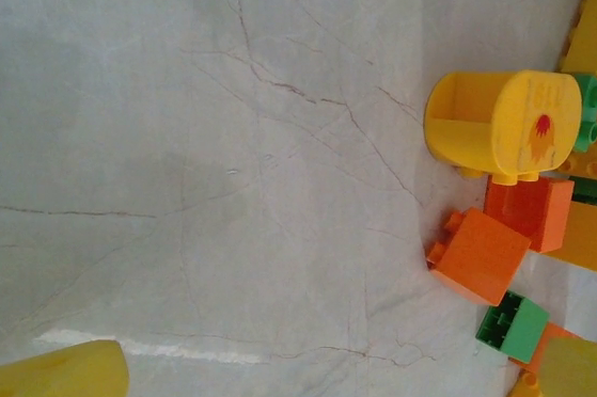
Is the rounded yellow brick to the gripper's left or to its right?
right
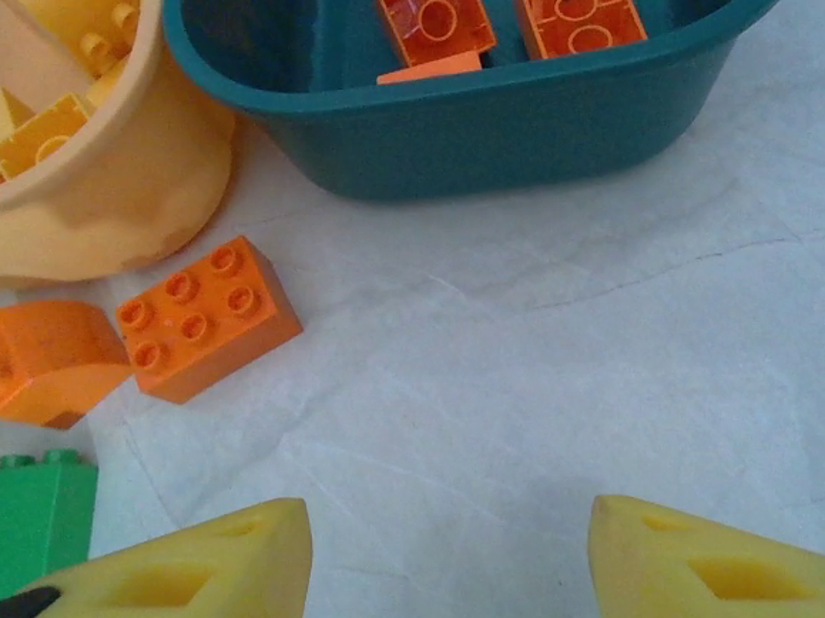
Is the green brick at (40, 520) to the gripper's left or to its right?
left
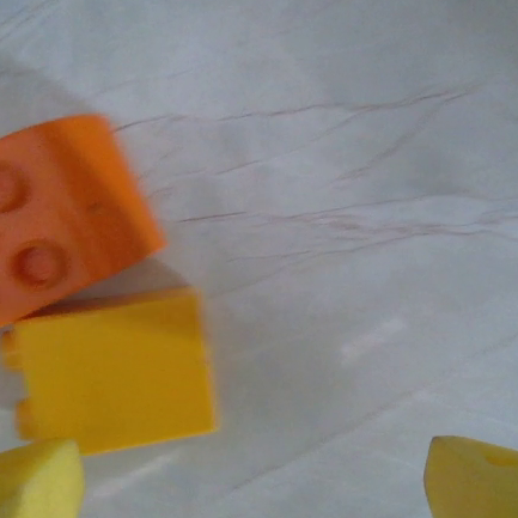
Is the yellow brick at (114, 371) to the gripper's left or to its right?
left
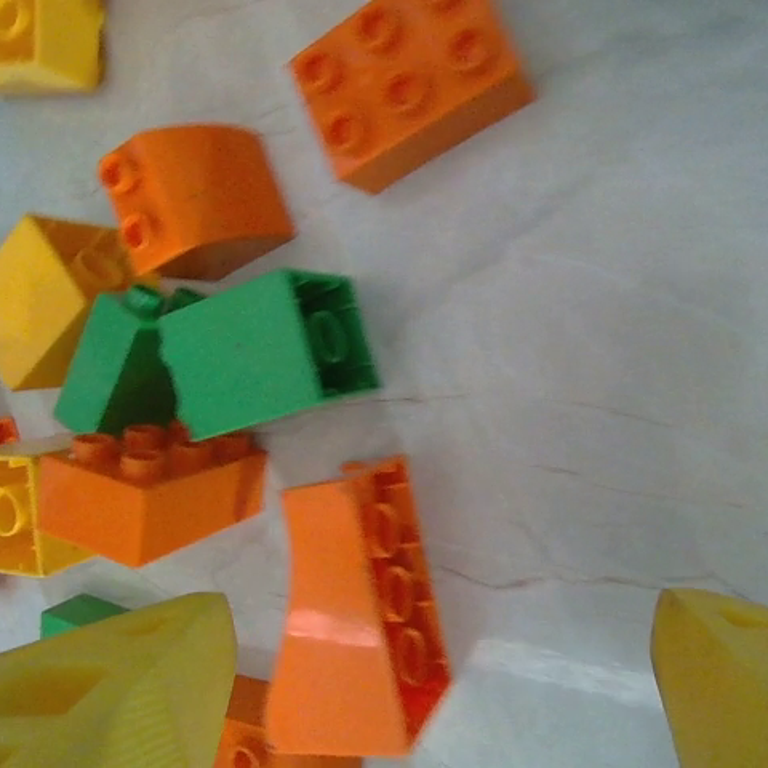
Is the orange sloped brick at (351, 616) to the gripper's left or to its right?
left
